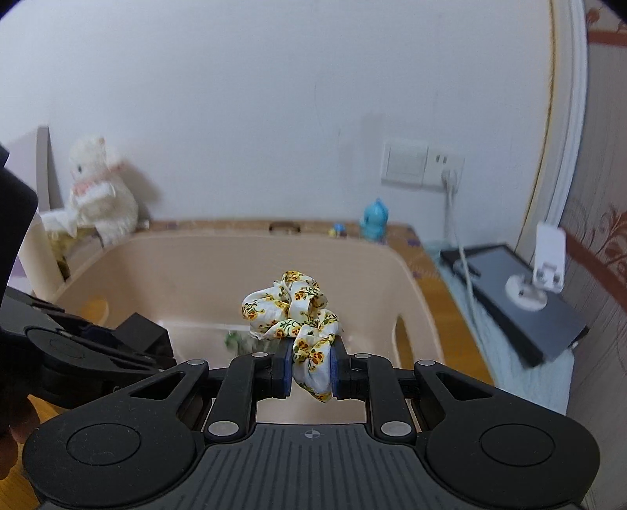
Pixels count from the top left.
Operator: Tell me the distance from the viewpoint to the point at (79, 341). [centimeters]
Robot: I'd say 11.5 centimeters.
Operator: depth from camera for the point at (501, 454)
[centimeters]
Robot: 4.2 centimeters from the camera.
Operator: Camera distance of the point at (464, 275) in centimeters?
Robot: 51.0 centimeters.
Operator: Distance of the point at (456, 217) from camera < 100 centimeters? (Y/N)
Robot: Y
